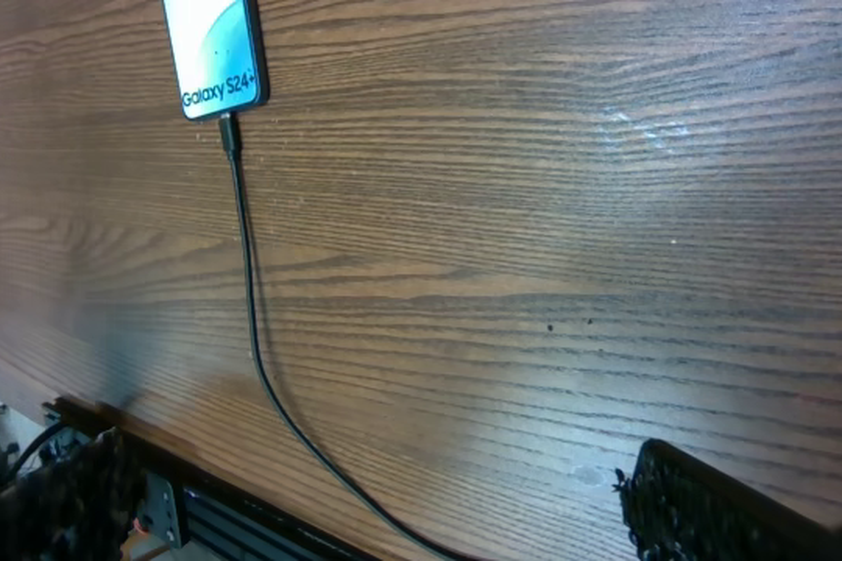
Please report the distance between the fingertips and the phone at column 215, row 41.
About 28.8 centimetres.
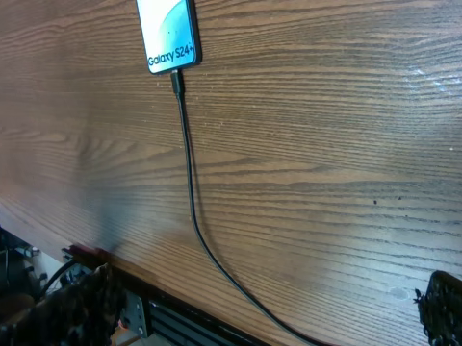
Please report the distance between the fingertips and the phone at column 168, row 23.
About 28.8 centimetres.
